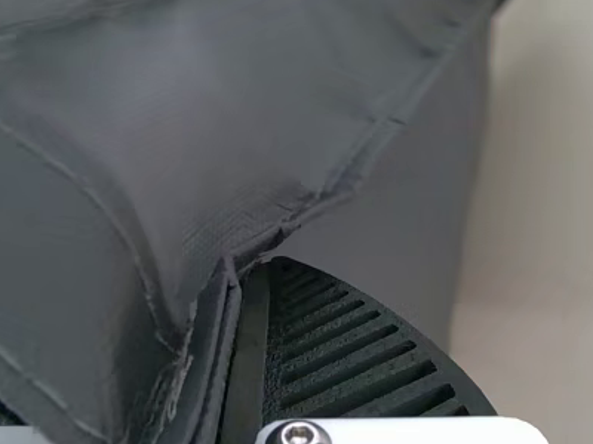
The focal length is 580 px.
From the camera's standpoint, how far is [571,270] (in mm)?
304

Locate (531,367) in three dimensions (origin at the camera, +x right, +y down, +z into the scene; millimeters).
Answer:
(119, 74, 296)

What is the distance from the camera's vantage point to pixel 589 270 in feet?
0.974

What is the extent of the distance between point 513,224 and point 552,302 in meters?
0.057

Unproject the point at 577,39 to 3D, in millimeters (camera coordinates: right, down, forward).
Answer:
(174, -113, 366)

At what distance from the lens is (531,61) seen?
38.7 cm

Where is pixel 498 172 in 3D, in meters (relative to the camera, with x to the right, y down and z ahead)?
(0.126, -0.031, 0.368)

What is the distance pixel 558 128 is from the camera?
34.8 centimetres

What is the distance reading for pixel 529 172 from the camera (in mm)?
350

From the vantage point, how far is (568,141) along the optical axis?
339 millimetres

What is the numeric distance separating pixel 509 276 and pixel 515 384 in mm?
61

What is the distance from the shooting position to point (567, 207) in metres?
0.321

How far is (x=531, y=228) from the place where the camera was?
0.332 metres

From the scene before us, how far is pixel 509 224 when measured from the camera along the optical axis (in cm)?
34.6
